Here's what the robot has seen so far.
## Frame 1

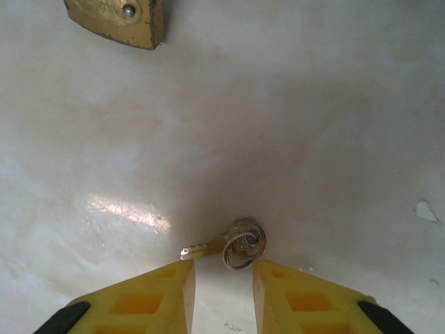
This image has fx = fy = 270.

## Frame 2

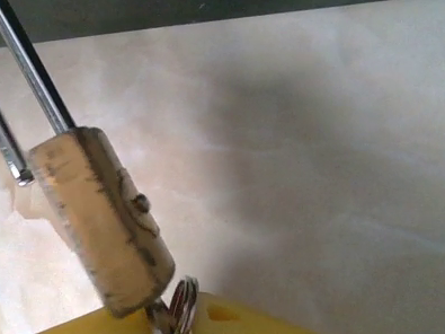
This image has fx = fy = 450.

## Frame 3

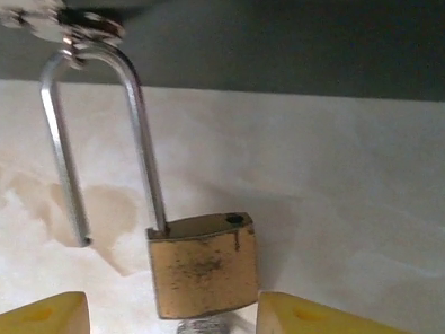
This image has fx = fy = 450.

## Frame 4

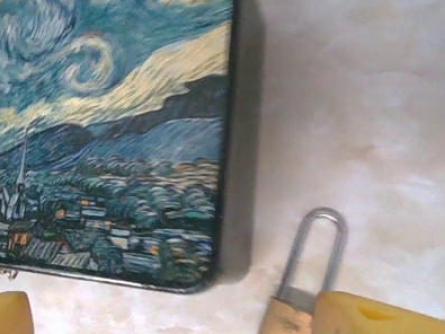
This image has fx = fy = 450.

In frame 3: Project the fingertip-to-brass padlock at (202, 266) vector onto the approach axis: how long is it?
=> 1.0 in
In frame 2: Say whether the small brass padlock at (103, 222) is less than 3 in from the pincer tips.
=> yep
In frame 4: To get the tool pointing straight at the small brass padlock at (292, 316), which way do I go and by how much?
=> right by 2.5 in, down by 4.2 in
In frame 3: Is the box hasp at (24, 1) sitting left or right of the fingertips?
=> left
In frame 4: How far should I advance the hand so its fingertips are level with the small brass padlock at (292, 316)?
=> 3.9 in
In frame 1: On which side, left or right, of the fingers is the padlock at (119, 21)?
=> left
